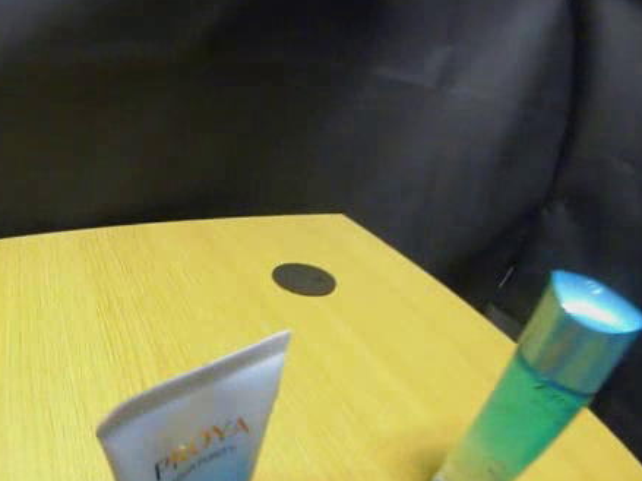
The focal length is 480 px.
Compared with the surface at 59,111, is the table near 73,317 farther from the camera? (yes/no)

No

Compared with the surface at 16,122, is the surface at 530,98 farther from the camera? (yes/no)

Yes

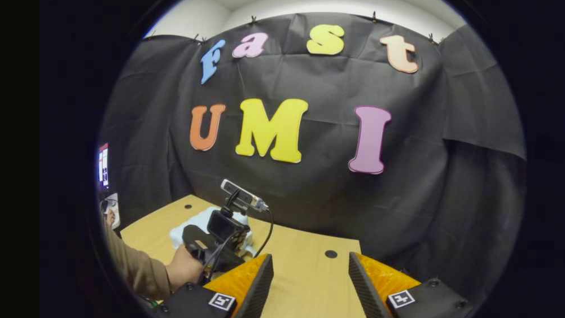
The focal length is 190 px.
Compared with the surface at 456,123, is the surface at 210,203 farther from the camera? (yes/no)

Yes

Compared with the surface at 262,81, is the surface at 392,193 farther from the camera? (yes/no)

No

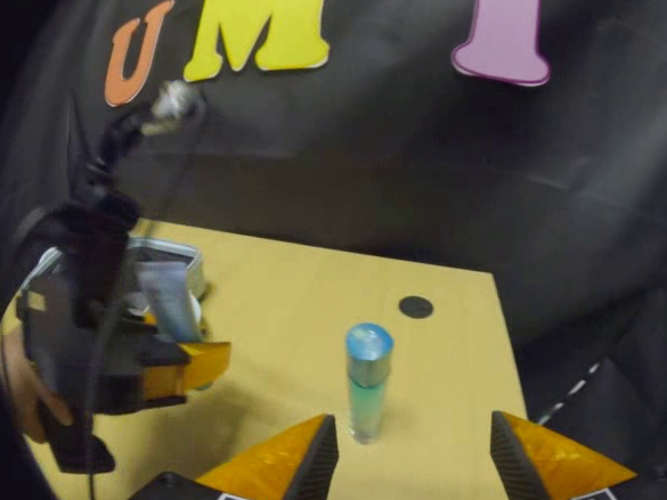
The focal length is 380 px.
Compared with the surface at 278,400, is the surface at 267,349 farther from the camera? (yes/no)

Yes

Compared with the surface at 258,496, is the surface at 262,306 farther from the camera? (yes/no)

Yes

